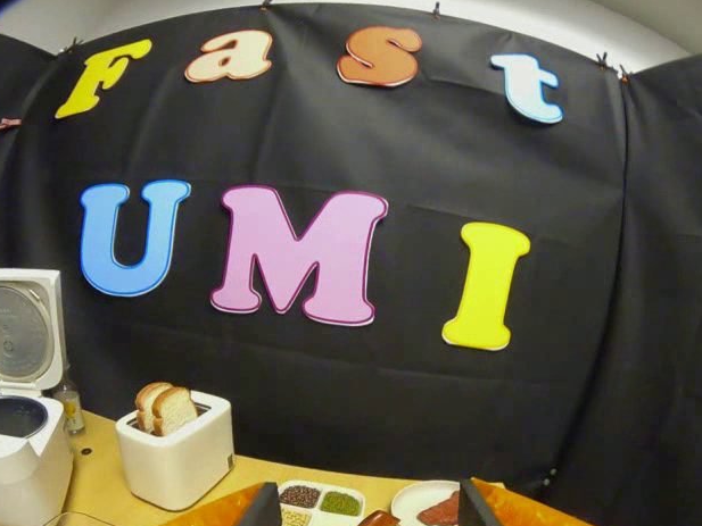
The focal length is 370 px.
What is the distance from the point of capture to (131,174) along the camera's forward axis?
80.9cm

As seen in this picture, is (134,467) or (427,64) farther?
(427,64)

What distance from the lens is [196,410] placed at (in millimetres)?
542

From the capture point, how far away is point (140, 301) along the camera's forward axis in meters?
0.782

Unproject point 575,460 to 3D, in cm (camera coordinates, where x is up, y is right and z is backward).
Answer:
(-53.1, 56.2, -65.5)

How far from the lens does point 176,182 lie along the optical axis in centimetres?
80.6

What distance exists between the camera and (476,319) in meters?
0.744

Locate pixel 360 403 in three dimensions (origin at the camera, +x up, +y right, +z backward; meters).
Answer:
(-0.344, 0.018, -0.738)

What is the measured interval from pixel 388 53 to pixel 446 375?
934 millimetres

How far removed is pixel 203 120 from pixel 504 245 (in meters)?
0.804

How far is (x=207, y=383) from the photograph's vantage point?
761mm

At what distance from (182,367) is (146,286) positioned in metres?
0.237

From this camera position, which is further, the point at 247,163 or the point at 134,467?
the point at 247,163

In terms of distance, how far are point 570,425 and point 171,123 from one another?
1.352 meters

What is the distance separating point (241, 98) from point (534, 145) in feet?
2.390

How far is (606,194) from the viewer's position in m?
0.765

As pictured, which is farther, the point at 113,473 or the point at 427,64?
the point at 427,64

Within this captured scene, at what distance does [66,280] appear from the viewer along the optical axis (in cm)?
76.9

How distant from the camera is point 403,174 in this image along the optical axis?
78.4 centimetres

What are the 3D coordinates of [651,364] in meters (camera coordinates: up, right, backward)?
(-0.214, 0.657, -0.571)

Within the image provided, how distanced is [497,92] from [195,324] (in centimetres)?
98.1
